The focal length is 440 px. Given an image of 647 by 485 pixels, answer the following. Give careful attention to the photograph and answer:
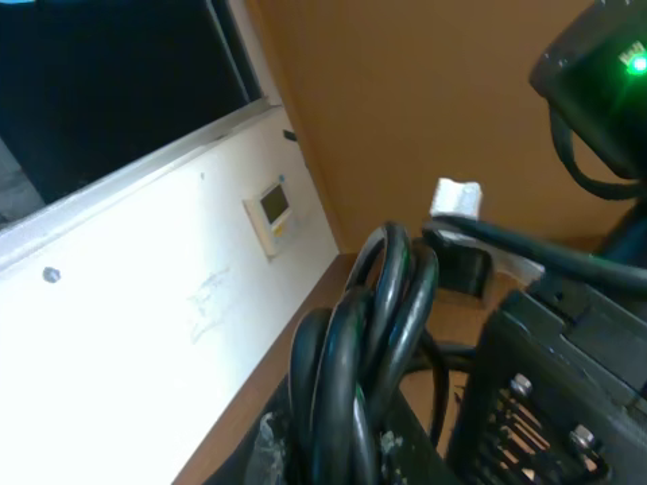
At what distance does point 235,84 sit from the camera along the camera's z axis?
0.905 m

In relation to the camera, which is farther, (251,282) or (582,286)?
(251,282)

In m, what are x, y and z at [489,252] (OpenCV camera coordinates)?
(0.077, 0.005, 0.199)

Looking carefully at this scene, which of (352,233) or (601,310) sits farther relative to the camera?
(352,233)

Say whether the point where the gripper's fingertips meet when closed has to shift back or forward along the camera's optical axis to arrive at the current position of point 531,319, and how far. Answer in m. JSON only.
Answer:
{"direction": "forward", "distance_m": 0.042}

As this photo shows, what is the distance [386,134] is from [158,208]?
1.522ft

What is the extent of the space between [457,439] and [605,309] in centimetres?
6.7

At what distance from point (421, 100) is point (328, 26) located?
223 mm

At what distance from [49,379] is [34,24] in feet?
1.454

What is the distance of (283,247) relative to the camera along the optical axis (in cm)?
88.0

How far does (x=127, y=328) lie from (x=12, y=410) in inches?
5.84

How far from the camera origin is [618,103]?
0.156 m

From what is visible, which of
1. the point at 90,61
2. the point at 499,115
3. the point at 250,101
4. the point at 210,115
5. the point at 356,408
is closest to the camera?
the point at 356,408

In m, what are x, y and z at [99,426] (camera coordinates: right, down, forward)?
(-0.272, 0.223, 0.542)

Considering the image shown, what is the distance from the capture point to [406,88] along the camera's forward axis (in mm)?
814

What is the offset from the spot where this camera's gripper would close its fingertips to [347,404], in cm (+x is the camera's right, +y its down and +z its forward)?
(0.0, -0.8, -2.5)

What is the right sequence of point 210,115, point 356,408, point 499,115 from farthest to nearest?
point 210,115 > point 499,115 > point 356,408

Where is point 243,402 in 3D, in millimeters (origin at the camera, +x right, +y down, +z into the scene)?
(-130, 260, 719)

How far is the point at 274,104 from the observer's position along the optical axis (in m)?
0.946

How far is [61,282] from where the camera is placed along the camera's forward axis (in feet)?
1.709

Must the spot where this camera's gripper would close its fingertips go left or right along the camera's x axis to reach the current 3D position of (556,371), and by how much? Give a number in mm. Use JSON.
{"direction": "right", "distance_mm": 66}

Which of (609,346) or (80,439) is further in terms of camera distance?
(80,439)

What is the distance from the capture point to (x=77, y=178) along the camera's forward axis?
1.986ft

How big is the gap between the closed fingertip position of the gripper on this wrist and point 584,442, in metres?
0.080

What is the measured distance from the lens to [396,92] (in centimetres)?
82.6

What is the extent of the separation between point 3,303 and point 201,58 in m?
0.552

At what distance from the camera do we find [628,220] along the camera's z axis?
0.180m
